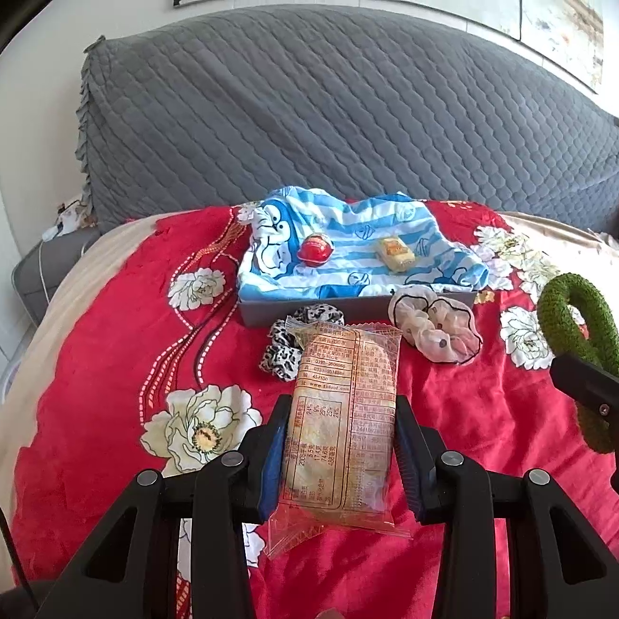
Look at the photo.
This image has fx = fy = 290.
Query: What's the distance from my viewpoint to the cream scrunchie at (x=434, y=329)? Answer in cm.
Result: About 29.3 cm.
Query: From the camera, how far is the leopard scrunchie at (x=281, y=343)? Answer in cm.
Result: About 30.2 cm.
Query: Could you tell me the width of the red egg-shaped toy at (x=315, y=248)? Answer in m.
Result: About 0.044 m.
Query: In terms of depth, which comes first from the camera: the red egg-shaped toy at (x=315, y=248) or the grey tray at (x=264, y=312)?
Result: The grey tray.
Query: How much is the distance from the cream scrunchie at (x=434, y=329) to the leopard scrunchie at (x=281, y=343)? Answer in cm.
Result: About 15.8 cm.
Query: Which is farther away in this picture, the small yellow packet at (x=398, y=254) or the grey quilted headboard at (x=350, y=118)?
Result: The grey quilted headboard.
